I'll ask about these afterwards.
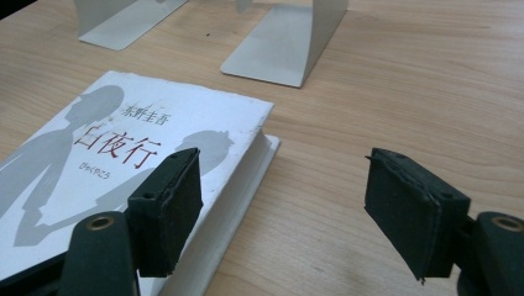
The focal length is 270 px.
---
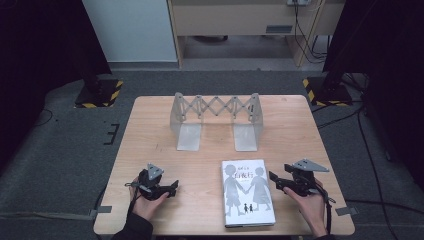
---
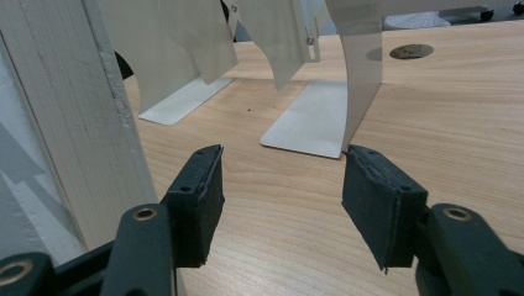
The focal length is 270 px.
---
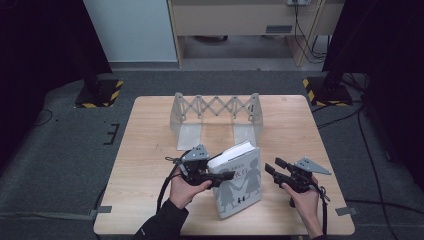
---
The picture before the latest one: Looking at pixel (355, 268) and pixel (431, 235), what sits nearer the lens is pixel (431, 235).
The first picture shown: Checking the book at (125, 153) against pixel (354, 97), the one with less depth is the book at (125, 153).
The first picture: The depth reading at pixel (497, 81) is 18.8 cm.
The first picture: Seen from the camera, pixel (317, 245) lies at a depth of 14.3 cm.
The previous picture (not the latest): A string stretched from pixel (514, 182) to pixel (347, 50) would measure 13.1 cm.
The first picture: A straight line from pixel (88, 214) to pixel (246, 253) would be 8.3 cm long.
